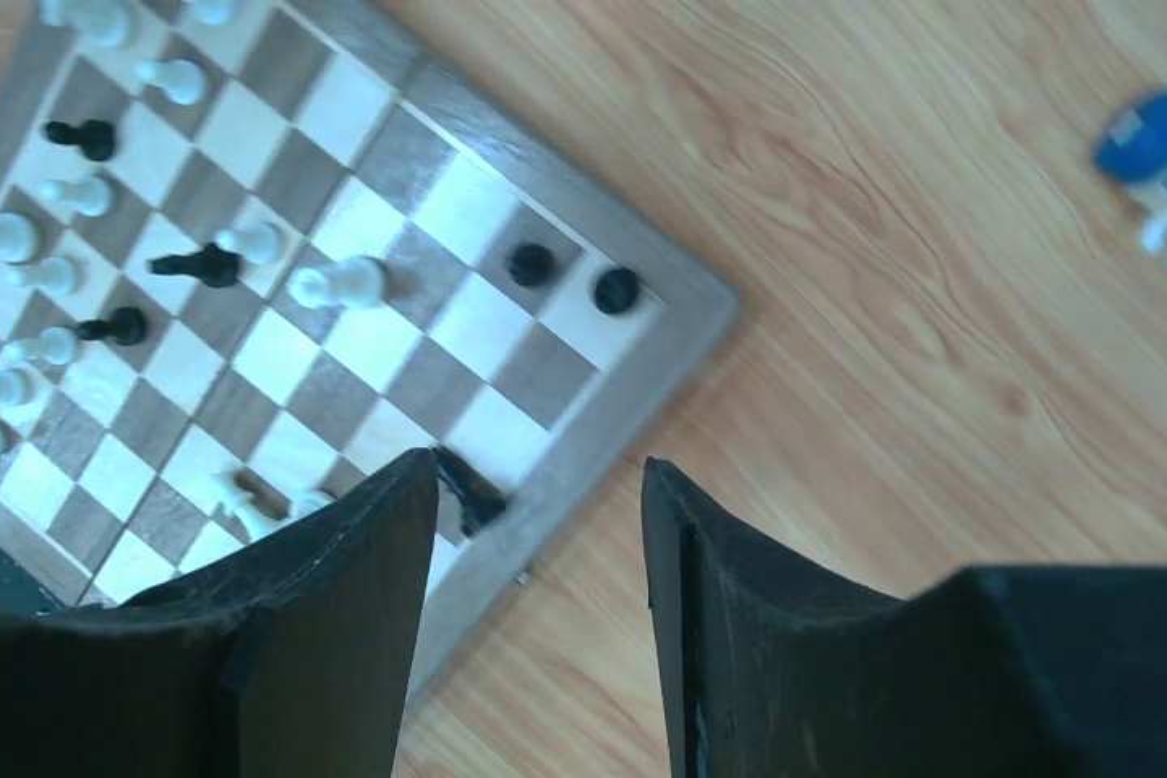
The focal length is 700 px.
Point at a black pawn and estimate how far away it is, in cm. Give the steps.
Pixel: (91, 136)
Endpoints: (49, 141), (114, 141)
Size in pixels = 114 - 49 = 65 px
Actual size: about 2.4 cm
Depth = focal length * actual size / size in pixels = 700 * 2.4 / 65 = 25.8 cm
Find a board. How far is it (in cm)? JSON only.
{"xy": [339, 145], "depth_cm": 25.5}
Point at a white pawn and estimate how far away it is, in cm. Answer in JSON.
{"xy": [86, 193], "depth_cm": 27.3}
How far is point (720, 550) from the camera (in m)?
0.089
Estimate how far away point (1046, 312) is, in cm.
24.7
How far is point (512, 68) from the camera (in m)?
0.265
